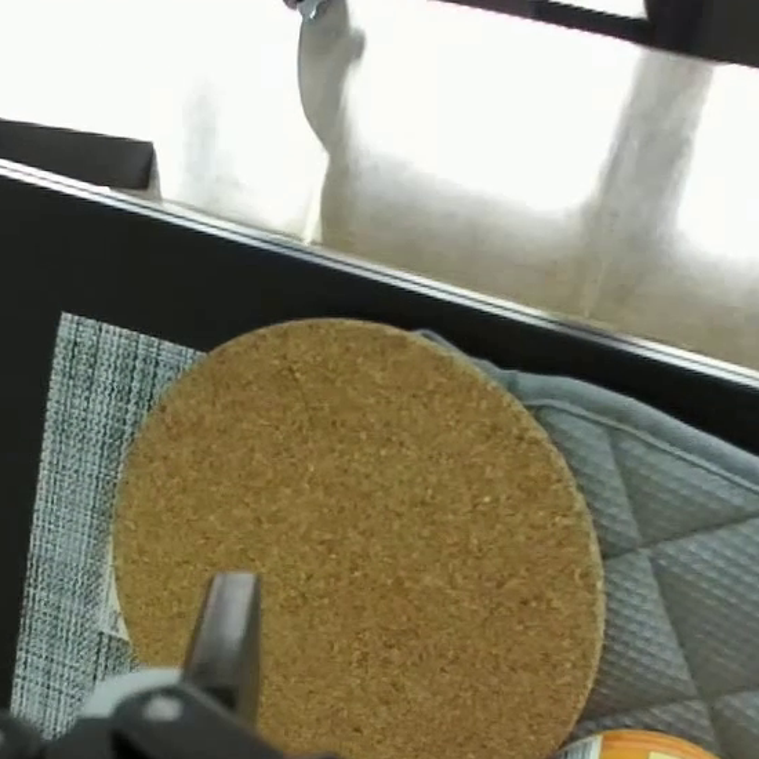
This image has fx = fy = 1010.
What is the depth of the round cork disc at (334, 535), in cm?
34.7
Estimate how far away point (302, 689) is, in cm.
35.6
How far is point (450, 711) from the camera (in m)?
0.34
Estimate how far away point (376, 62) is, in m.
1.07
